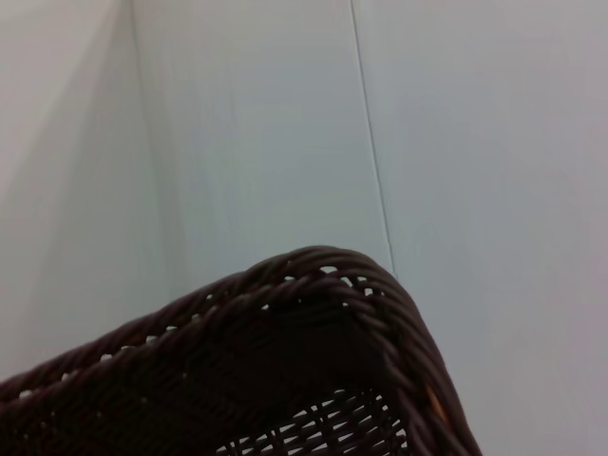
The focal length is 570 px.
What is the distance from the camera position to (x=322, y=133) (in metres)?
0.680

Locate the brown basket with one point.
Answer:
[313, 286]

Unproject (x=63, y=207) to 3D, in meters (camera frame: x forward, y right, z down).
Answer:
(0.748, -0.319, -0.028)

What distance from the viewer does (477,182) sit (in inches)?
22.23

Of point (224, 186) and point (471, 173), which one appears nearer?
point (471, 173)

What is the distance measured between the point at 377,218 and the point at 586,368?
0.833ft

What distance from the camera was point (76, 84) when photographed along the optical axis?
0.768 m

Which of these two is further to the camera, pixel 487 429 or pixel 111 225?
pixel 111 225

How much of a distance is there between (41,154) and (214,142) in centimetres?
21.4

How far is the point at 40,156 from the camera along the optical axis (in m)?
0.722

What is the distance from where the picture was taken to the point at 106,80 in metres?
0.808

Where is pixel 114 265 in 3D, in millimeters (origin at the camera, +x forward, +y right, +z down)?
(811, -275, 51)

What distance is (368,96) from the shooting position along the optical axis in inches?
25.18

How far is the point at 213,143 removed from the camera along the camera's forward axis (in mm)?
779

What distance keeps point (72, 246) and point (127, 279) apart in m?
0.099

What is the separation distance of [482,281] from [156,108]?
52.5cm

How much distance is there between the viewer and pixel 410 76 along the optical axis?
0.610 m
